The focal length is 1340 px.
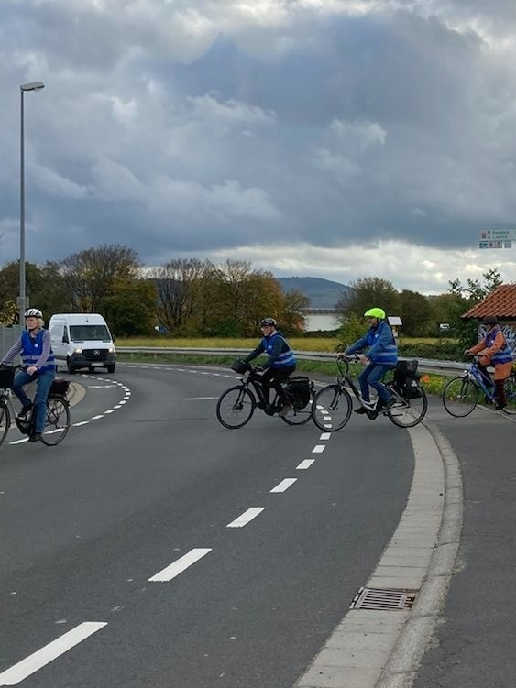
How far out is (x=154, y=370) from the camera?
57.9 meters

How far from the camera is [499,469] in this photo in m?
15.0

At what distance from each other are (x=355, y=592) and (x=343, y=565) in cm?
96

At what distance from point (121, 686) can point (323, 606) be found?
198cm

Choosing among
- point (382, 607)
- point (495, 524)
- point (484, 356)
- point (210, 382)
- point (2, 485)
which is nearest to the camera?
point (382, 607)

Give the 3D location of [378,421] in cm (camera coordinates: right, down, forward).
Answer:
(214, 139, 2381)

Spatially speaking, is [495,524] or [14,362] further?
[14,362]

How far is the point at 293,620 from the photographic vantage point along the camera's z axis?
289 inches

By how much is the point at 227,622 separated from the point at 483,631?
137 cm

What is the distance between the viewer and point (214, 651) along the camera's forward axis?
662cm

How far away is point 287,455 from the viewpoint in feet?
56.1

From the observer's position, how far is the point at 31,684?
603 centimetres

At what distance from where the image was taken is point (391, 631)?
7.07m

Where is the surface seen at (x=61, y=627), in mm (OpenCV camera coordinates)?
(-1038, 1507, 7183)

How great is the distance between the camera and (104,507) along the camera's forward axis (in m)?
12.2

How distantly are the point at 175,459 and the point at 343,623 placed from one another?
9.44m

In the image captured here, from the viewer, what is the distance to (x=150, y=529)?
35.3 ft

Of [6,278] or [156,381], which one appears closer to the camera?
[156,381]

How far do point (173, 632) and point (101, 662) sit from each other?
69 cm

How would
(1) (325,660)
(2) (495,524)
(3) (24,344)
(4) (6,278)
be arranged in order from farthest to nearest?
(4) (6,278) > (3) (24,344) > (2) (495,524) > (1) (325,660)

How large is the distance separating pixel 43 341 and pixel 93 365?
34511mm

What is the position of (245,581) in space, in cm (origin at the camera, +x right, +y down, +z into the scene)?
(-8, 149, 848)

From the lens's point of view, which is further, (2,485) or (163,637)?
(2,485)
